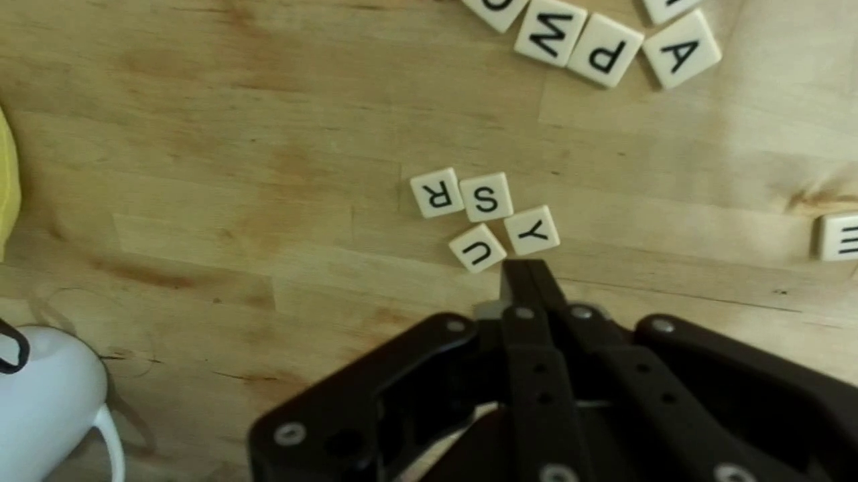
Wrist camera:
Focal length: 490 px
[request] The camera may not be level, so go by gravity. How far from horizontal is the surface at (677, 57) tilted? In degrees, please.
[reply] 1
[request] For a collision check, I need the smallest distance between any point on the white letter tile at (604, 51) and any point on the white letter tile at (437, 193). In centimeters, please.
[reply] 5.7
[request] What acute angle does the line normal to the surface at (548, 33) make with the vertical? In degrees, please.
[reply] 1
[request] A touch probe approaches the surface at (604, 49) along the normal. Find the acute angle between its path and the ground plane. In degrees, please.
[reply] 89
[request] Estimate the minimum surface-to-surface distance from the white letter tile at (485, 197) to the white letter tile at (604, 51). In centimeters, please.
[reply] 4.5
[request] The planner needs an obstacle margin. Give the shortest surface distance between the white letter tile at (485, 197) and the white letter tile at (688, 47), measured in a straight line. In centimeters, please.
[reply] 6.2
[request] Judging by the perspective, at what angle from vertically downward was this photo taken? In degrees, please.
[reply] 32
